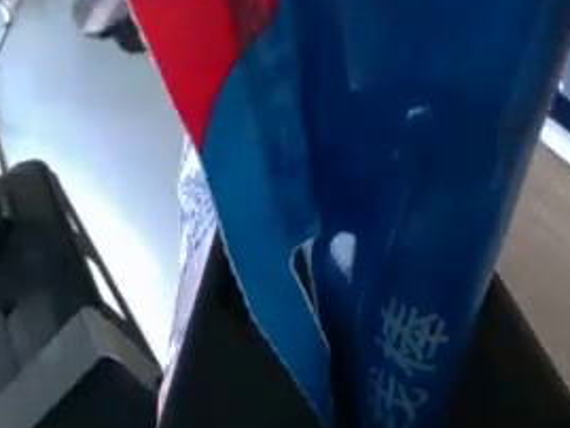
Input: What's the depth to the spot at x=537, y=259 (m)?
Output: 0.383 metres
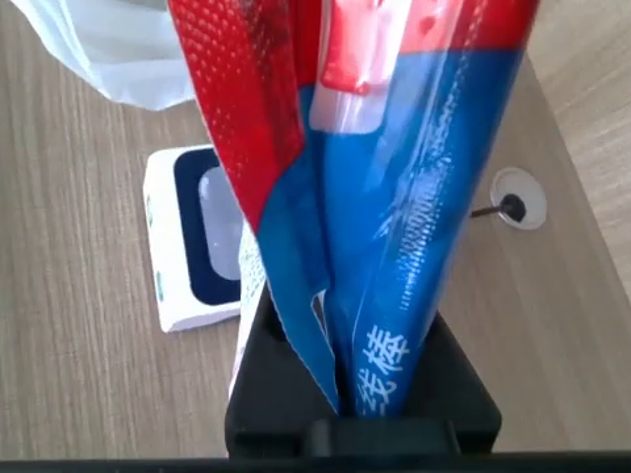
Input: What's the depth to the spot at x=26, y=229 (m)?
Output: 0.239 metres
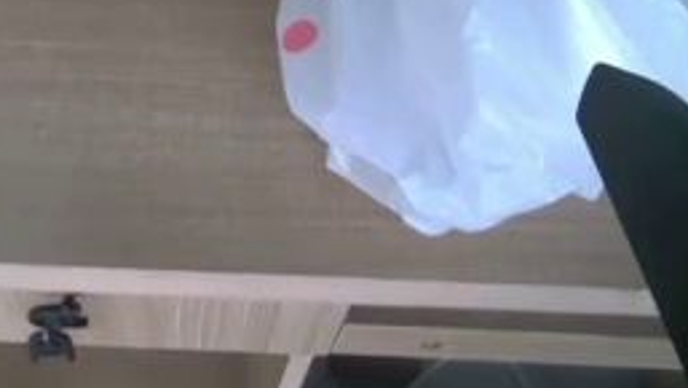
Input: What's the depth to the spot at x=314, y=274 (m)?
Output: 0.414 metres
